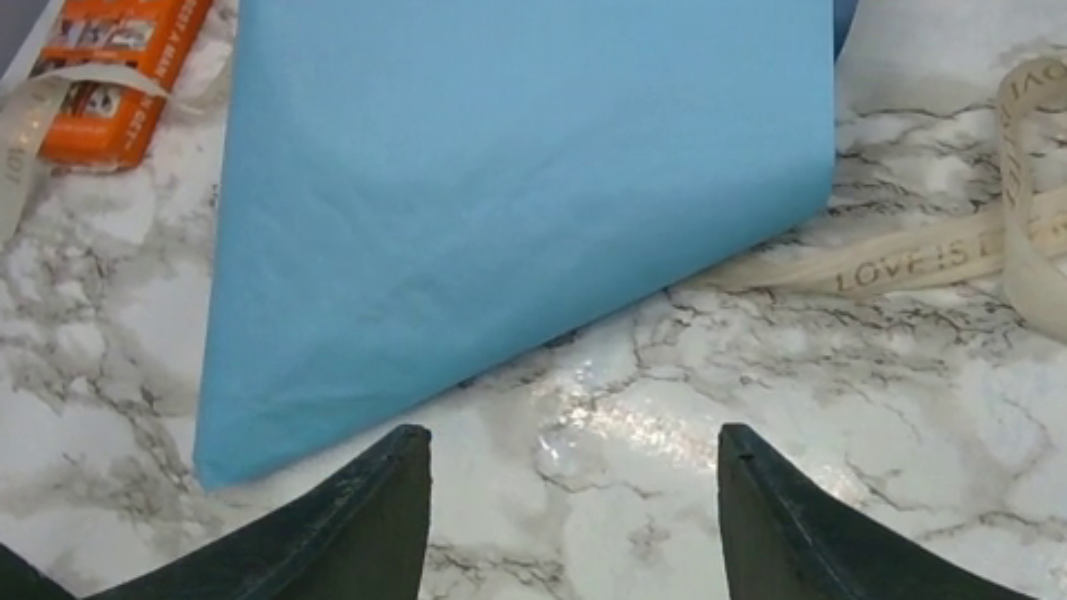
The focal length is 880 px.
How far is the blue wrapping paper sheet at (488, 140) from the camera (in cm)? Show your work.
Physical size ≈ 25.0 cm
Opposite edges: (227, 140), (832, 140)
Size in the image = 832 − 227 = 605 px
Distance from the camera = focal length × physical size / size in the image = 880 × 25.0 / 605 = 36.4 cm
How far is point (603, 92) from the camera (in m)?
0.329
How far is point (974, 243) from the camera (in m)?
0.334
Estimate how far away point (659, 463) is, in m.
0.349
